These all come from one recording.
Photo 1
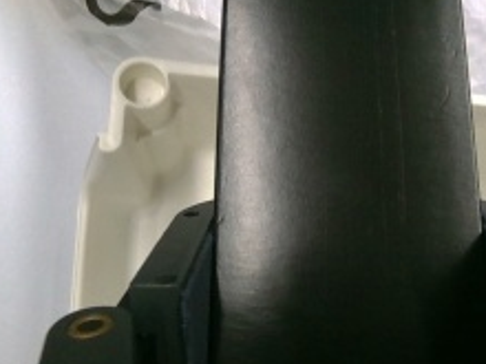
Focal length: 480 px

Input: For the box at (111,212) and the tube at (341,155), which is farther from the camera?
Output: Looks like the box.
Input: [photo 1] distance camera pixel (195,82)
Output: The camera is 18.1 centimeters from pixel (195,82).
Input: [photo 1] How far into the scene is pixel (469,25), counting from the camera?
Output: Roughly 22.2 centimeters from the viewpoint.
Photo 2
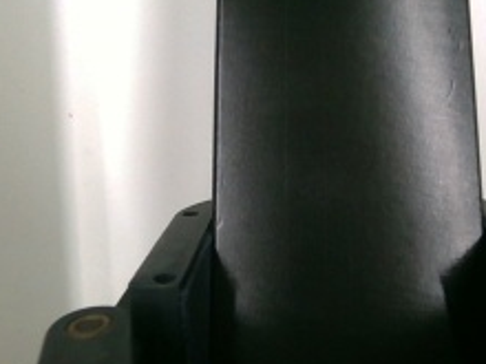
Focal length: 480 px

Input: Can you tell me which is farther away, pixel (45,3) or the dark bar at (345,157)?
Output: Pixel (45,3) is the farther one.
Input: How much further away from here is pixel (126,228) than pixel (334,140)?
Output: Pixel (126,228) is farther by 7.7 centimeters.
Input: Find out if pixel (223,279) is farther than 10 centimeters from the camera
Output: No
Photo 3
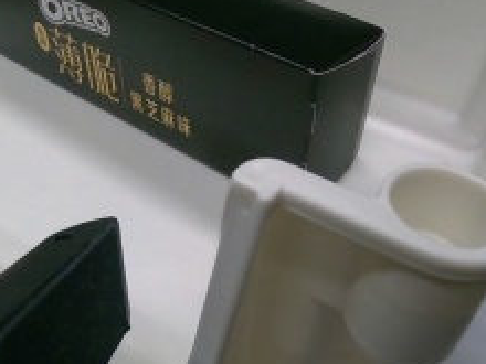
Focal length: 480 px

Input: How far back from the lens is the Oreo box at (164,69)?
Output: Depth: 17.5 centimeters.
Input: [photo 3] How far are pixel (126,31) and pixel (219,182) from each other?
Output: They're about 6.2 centimeters apart.
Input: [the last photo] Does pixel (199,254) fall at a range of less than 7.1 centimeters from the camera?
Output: No
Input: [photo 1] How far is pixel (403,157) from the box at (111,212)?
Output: Roughly 16.7 centimeters in a straight line.
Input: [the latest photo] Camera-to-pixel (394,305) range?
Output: Somewhere near 6.0 centimeters.
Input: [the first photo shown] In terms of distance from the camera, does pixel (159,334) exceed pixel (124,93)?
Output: No
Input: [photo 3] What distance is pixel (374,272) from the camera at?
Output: That's 6.0 centimeters.
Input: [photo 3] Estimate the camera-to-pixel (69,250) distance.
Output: Around 7.9 centimeters.
